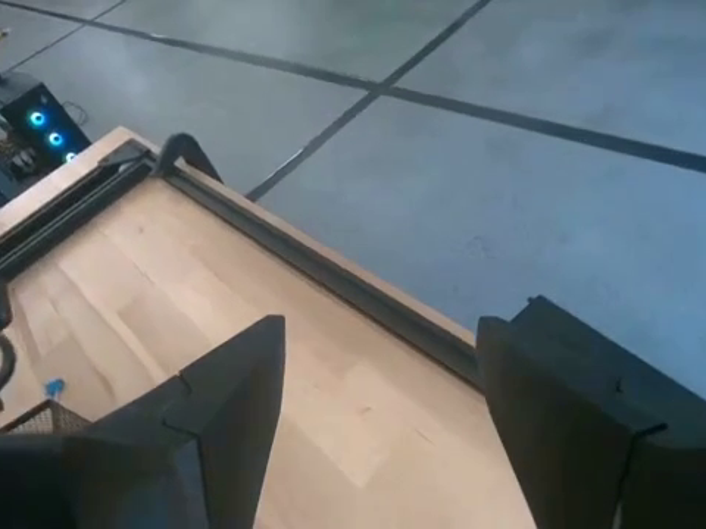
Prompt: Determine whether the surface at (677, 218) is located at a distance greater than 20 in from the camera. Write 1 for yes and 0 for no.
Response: 1

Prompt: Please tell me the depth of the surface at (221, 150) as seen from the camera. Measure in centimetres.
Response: About 226.9 cm.

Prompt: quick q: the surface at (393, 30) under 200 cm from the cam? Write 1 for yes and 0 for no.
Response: 0

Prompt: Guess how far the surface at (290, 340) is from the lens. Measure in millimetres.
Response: About 400 mm.

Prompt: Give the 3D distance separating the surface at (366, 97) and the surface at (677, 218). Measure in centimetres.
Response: About 136.7 cm.

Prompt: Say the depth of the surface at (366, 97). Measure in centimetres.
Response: About 221.3 cm.

